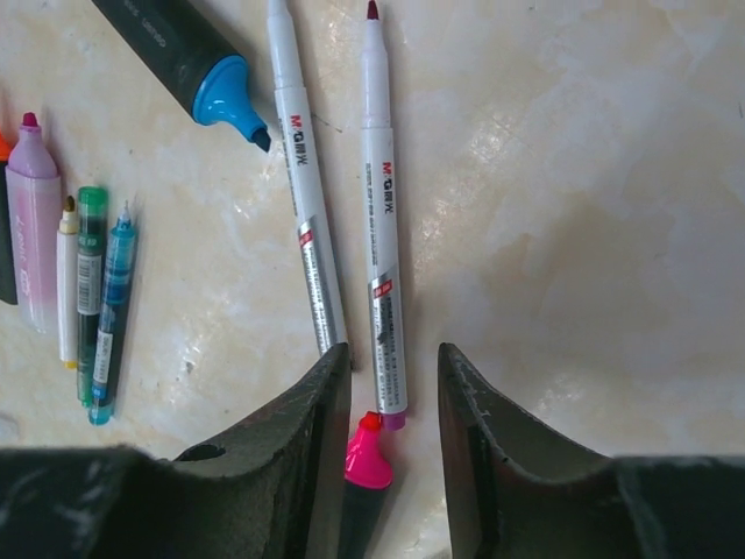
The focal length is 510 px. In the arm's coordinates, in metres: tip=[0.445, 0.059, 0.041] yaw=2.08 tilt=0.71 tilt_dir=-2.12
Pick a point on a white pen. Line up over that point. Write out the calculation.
White pen: pixel (290, 90)
Going straight down, the gripper lands at: (421, 328)
Offset right in the image ≈ -0.040 m
Offset up in the image ≈ 0.075 m
Image right, in the arm's axes = (cos(yaw), sin(yaw)) = (cos(2.08), sin(2.08)) = (-0.487, 0.873)
Image up, in the arm's axes = (-sin(yaw), cos(yaw)) = (-0.873, -0.487)
Move = offset right × image right + offset up × image up = -0.040 × (-0.487, 0.873) + 0.075 × (-0.873, -0.487) = (-0.046, -0.071) m
Goal = tip + move = (0.445, 0.059) + (-0.046, -0.071) = (0.399, -0.012) m
Length of the move = √((-0.046)² + (-0.071)²) = 0.085 m
Lined up already (within 0.02 m)? 0.085 ≥ 0.02, so no
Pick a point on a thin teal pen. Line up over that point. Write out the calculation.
Thin teal pen: pixel (122, 241)
Going straight down, the gripper lands at: (421, 328)
Offset right in the image ≈ -0.132 m
Offset up in the image ≈ 0.020 m
Image right, in the arm's axes = (cos(yaw), sin(yaw)) = (cos(2.08), sin(2.08)) = (-0.487, 0.873)
Image up, in the arm's axes = (-sin(yaw), cos(yaw)) = (-0.873, -0.487)
Move = offset right × image right + offset up × image up = -0.132 × (-0.487, 0.873) + 0.020 × (-0.873, -0.487) = (0.047, -0.125) m
Goal = tip + move = (0.445, 0.059) + (0.047, -0.125) = (0.492, -0.066) m
Length of the move = √(0.047² + (-0.125)²) = 0.134 m
Lined up already (within 0.02 m)? 0.134 ≥ 0.02, so no
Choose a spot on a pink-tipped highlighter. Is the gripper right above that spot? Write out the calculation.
Pink-tipped highlighter: pixel (33, 171)
Going straight down, the gripper lands at: (421, 328)
Offset right in the image ≈ -0.173 m
Offset up in the image ≈ 0.047 m
Image right, in the arm's axes = (cos(yaw), sin(yaw)) = (cos(2.08), sin(2.08)) = (-0.487, 0.873)
Image up, in the arm's axes = (-sin(yaw), cos(yaw)) = (-0.873, -0.487)
Move = offset right × image right + offset up × image up = -0.173 × (-0.487, 0.873) + 0.047 × (-0.873, -0.487) = (0.043, -0.174) m
Goal = tip + move = (0.445, 0.059) + (0.043, -0.174) = (0.488, -0.115) m
Length of the move = √(0.043² + (-0.174)²) = 0.179 m
Lined up (within 0.02 m)? 0.179 ≥ 0.02, so no
